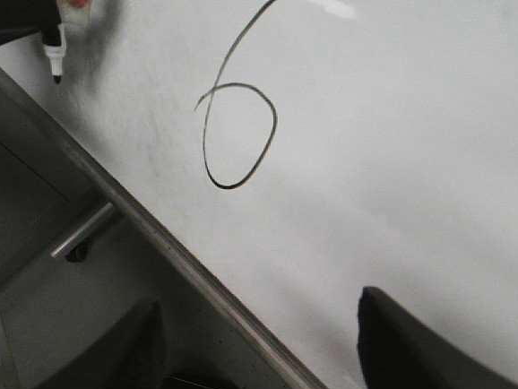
What is the lateral distance, with direction, from the gripper tips to the marker at (54,35) in centimetres? Leave out the unit. Positive means right.
=> -13.2
If the hand keeps moving straight where it points, how far until the fingertips are level with the marker at (54,35) in centimetres? Leave out the unit.
=> 21.2
